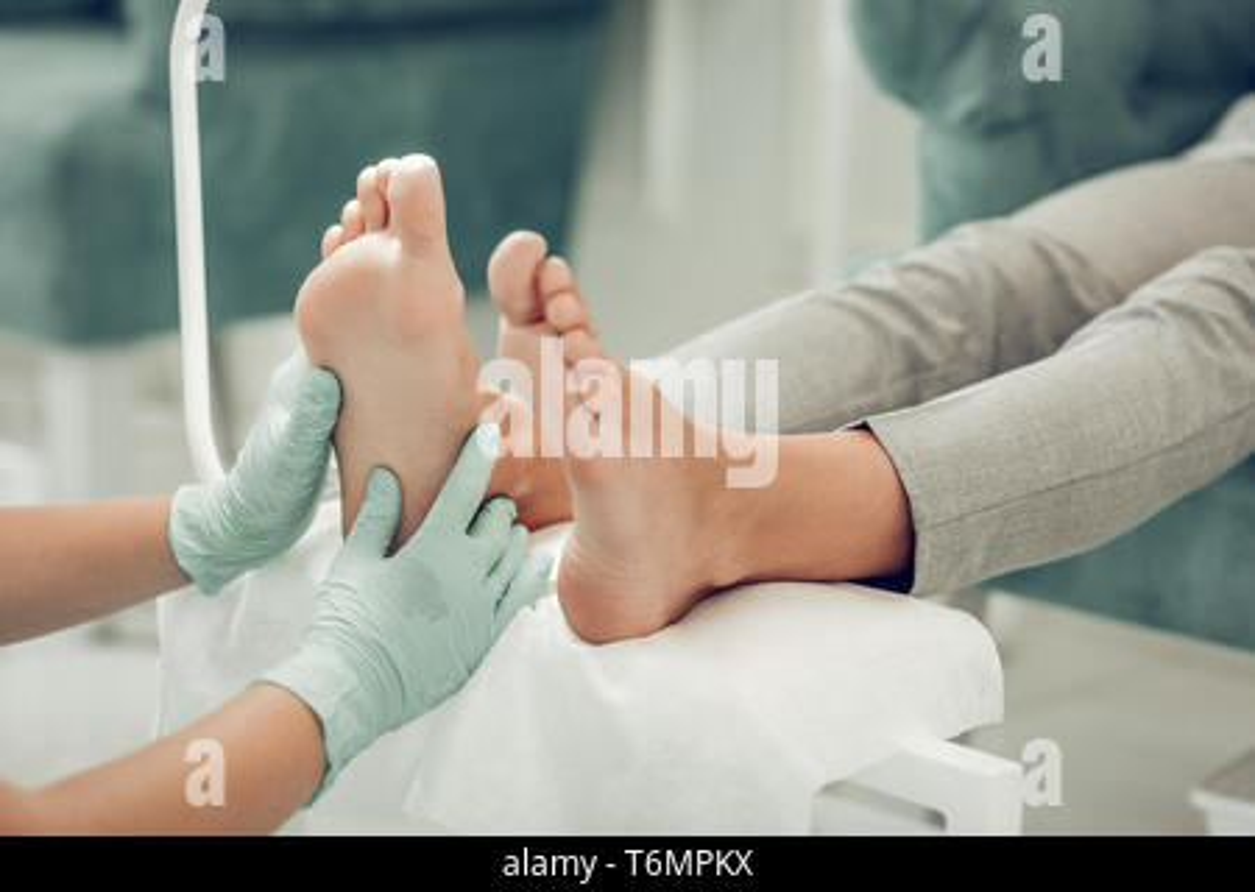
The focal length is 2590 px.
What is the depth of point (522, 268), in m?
1.425
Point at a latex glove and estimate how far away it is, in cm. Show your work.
Pixel: (411, 606)
Opposite edges: (322, 787), (500, 436)
Apparent size = √((500 - 322)² + (787 - 436)²) = 394 px
True size ≈ 21.6 cm
Depth = focal length · true size / apparent size = 2590 · 21.6 / 394 = 142.0 cm
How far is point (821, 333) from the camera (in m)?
1.638
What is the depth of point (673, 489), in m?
1.377
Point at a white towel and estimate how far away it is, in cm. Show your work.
Pixel: (623, 703)
Opposite edges: (163, 703), (999, 712)
Apparent size = √((999 - 163)² + (712 - 703)²) = 836 px
True size ≈ 44.4 cm
Depth = focal length · true size / apparent size = 2590 · 44.4 / 836 = 137.6 cm
